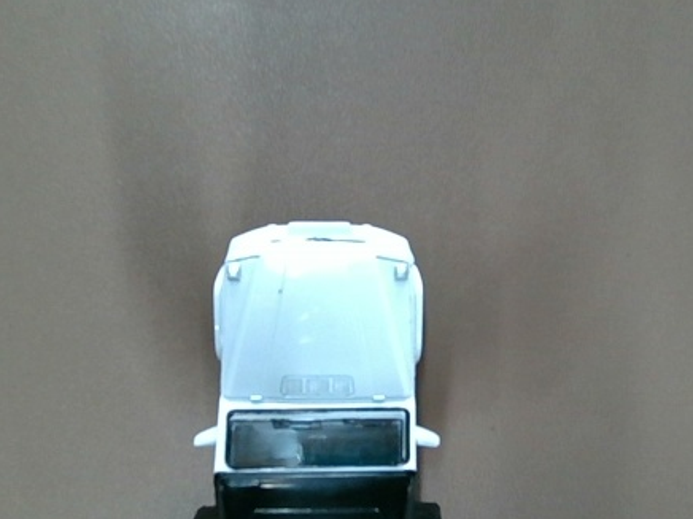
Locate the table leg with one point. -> I can't see the table leg here.
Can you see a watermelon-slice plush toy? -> no
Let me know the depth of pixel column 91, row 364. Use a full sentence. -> Pixel column 91, row 364 has a depth from the camera of 172mm.
